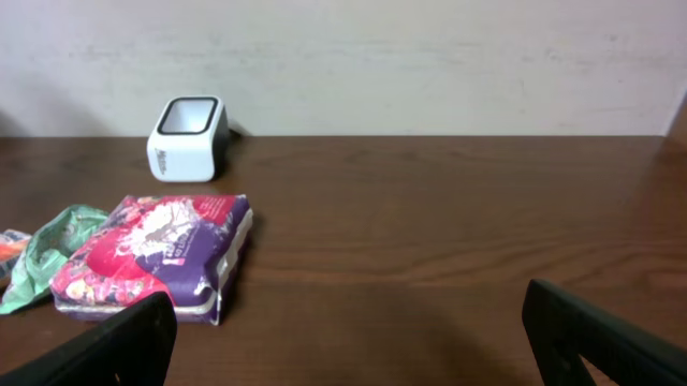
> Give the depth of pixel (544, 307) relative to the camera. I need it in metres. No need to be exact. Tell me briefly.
It's about 0.09 m away.
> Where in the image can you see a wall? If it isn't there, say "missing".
(430, 64)
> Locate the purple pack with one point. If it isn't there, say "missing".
(161, 252)
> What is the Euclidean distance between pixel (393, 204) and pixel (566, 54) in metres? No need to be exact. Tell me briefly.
It's about 0.38 m.
